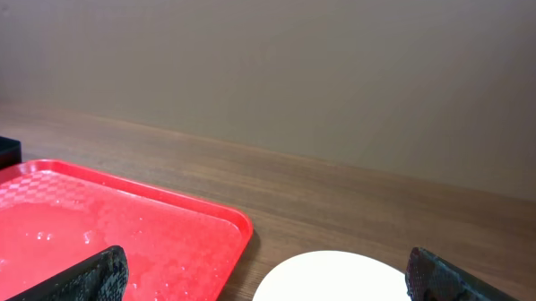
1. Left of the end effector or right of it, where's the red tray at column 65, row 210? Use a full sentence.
To grasp the red tray at column 65, row 210, the jaws have to slide left.
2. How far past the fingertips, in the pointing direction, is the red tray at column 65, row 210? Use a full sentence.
Depth-wise, along the approach, the red tray at column 65, row 210 lies in front of the fingers by 24.8 centimeters.
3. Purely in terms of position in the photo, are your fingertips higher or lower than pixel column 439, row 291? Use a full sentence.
In the photo, the fingertips appear higher than pixel column 439, row 291.
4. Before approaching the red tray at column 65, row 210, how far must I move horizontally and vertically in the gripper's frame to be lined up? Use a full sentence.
The sideways and vertical offset from the gripper's axis to the red tray at column 65, row 210 is 27.3 centimeters left and 15.9 centimeters down.
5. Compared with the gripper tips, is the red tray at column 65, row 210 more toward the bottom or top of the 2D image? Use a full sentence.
The red tray at column 65, row 210 is nearer the top of the 2D image than the gripper tips.
